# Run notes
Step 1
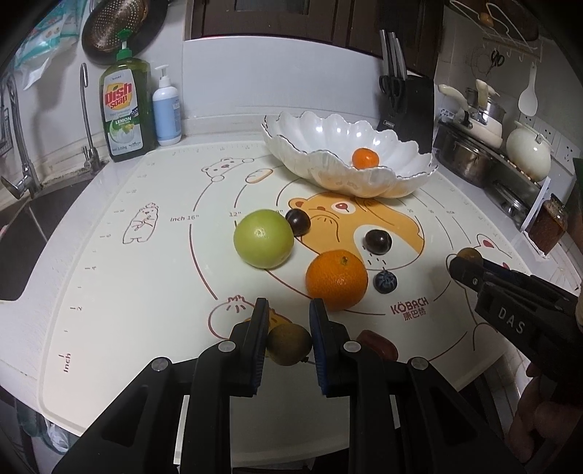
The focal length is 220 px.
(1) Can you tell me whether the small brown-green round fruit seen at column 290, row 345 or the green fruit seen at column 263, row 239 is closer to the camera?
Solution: the small brown-green round fruit
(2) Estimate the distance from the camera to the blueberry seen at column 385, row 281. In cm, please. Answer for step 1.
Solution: 17.7 centimeters
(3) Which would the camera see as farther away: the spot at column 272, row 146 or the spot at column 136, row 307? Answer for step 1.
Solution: the spot at column 272, row 146
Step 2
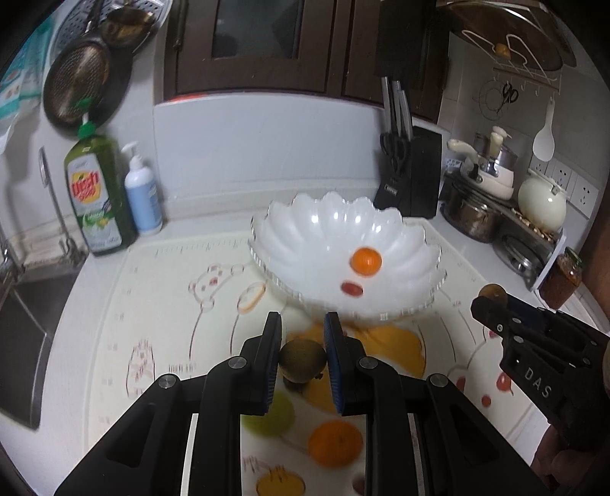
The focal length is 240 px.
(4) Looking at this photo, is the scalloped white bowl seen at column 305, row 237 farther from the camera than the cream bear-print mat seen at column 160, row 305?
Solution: yes
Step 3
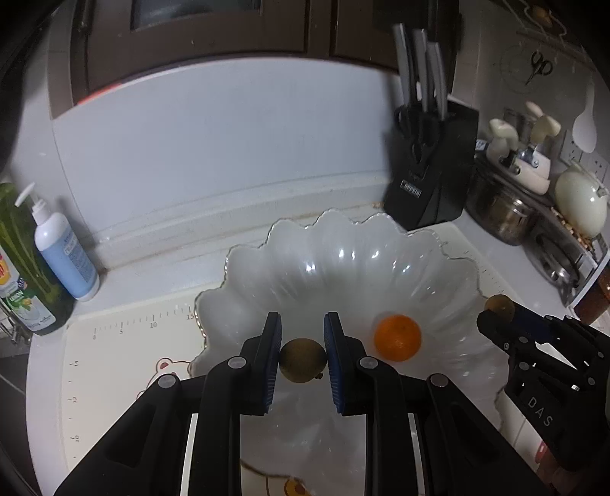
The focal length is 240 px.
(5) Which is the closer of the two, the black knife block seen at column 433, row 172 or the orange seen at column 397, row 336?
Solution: the orange
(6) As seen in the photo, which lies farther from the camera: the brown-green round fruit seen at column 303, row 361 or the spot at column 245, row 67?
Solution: the spot at column 245, row 67
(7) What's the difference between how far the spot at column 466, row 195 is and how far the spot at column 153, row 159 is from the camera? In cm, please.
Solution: 12.6 centimeters
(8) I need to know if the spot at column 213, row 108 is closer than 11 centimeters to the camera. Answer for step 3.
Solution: no
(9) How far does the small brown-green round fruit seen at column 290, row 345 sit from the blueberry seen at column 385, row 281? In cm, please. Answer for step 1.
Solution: 11.5 centimeters
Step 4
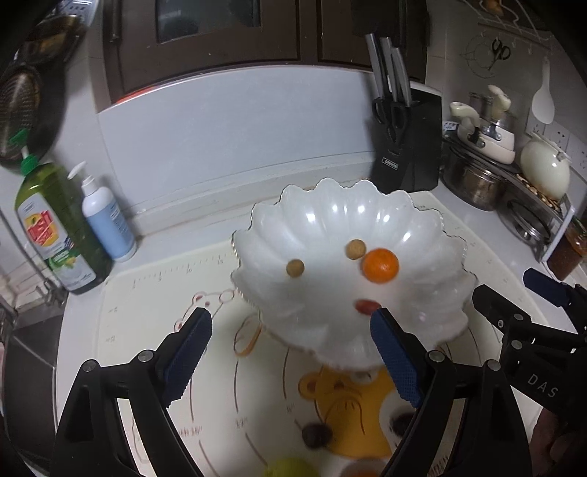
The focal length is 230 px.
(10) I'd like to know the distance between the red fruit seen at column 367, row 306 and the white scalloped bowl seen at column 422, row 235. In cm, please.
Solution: 14.6 centimeters
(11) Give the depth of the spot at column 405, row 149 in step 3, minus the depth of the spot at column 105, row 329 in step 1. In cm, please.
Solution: 18.6 centimeters
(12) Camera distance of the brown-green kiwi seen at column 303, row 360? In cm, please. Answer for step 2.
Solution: 10.2 centimeters
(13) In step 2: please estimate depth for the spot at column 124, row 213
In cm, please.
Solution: 33.2 centimeters
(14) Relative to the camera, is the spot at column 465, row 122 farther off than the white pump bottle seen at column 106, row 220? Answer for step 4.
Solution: yes
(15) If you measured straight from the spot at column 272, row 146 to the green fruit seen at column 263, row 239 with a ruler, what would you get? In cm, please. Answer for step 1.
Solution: 17.1 centimeters
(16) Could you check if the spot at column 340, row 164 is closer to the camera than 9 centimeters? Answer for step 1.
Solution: no
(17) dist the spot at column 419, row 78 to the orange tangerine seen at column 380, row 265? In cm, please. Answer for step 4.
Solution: 59.1 centimeters
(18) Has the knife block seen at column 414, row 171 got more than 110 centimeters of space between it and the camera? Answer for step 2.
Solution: no
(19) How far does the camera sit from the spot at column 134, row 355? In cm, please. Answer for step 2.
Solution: 21.1 centimeters
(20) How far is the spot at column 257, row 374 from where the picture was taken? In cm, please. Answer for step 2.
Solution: 7.2 centimeters
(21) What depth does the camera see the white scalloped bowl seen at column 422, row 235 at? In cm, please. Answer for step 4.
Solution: 28.8 centimeters
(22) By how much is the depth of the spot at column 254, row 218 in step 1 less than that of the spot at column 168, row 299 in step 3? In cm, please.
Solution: 8.4 centimeters
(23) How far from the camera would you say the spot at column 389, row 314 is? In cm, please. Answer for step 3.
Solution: 24.5 centimeters
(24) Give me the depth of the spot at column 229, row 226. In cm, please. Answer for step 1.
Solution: 22.9 centimeters
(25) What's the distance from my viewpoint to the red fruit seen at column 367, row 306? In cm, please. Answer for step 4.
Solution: 23.4 centimeters
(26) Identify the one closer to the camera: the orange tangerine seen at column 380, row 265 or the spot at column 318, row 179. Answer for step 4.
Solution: the orange tangerine seen at column 380, row 265
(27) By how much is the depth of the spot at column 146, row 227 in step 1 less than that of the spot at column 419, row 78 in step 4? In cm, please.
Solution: 20.6 centimeters
